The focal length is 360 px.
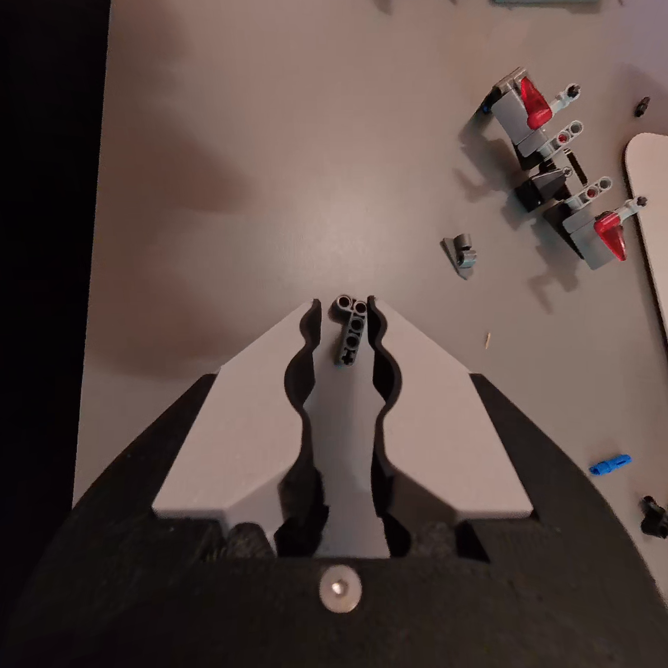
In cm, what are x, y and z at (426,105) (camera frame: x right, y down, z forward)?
(5.3, -12.9, 20.5)

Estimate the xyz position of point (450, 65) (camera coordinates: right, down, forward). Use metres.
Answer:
(0.070, -0.160, 0.215)

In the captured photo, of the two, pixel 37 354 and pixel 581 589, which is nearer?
pixel 581 589

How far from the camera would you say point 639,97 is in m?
0.26

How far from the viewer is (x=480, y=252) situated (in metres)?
0.20

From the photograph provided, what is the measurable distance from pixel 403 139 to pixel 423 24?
0.08 m

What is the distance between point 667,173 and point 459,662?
0.33 m

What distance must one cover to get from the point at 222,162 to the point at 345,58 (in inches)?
3.72

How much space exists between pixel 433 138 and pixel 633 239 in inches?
5.77

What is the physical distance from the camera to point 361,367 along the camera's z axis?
165 mm

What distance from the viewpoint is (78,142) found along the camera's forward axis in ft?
0.51

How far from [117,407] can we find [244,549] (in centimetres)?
10.5

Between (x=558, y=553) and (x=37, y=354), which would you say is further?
(x=37, y=354)

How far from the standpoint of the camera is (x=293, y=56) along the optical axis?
188 millimetres

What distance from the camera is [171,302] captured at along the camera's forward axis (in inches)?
5.92

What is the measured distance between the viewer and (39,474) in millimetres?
131

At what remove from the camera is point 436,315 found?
0.591 feet

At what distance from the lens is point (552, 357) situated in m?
0.19

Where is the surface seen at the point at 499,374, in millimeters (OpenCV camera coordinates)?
(84, 20, 182)

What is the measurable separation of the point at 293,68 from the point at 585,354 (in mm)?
218
